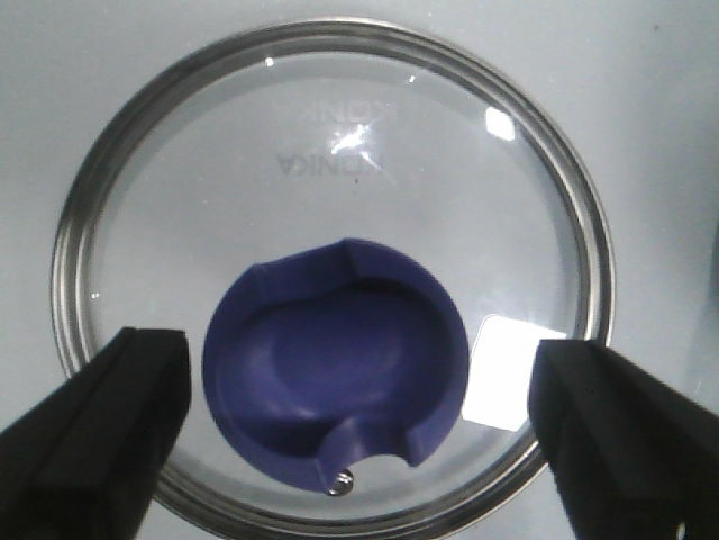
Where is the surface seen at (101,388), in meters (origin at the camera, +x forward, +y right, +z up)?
(0.086, -0.040, -0.022)

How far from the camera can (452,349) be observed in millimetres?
128

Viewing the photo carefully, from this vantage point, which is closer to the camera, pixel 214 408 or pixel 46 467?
pixel 46 467

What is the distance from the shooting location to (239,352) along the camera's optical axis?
0.127m

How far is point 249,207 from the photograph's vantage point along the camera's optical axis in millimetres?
176

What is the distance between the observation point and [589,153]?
177 millimetres

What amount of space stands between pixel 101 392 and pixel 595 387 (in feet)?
0.259

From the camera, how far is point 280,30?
0.542 feet

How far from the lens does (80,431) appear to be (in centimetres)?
7.7

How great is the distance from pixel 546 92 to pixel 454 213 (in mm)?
47

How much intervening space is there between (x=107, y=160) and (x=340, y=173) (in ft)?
0.235

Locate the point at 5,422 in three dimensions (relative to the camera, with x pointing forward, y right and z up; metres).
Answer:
(0.185, -0.119, -0.059)

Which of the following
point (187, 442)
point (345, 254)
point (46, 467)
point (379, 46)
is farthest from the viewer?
point (187, 442)

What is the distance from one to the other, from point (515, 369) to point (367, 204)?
0.246ft

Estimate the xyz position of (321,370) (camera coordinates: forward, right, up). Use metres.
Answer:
(0.133, -0.009, -0.030)

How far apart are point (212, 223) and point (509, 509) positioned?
142mm

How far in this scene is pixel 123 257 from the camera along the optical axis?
178 mm

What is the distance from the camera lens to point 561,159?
17.1cm

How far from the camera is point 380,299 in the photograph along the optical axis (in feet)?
0.428

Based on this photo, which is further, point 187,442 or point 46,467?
point 187,442

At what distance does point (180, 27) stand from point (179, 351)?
11.2 cm

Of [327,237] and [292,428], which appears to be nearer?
[292,428]

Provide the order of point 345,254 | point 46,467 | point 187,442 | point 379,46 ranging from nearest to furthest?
point 46,467 < point 345,254 < point 379,46 < point 187,442
